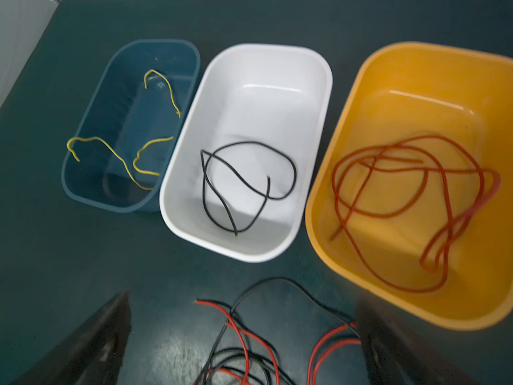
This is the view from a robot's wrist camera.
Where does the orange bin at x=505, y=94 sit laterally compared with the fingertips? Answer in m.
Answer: right 0.272
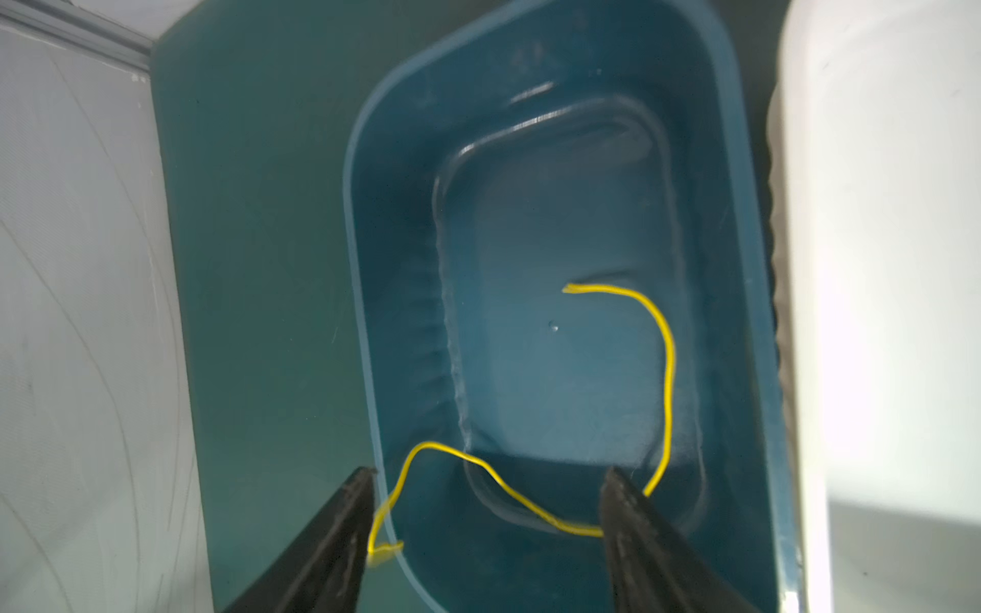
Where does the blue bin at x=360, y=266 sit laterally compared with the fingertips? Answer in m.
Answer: left 0.061
